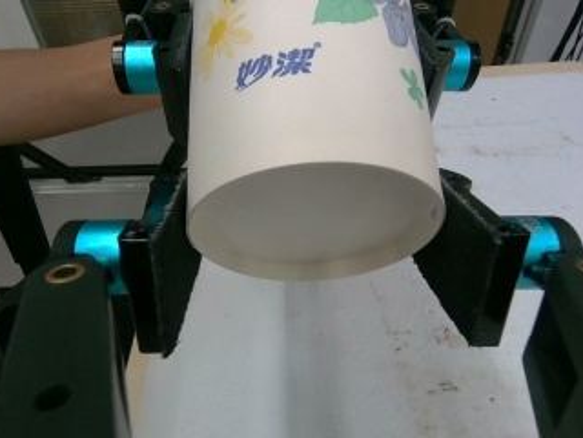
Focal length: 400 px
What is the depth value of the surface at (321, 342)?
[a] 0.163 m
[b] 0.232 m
[b]
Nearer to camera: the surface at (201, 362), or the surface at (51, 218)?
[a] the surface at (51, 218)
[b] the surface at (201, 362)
[b]
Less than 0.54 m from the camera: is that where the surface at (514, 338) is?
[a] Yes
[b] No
[a]
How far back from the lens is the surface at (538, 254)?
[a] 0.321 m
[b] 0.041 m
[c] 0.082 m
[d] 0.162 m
[c]
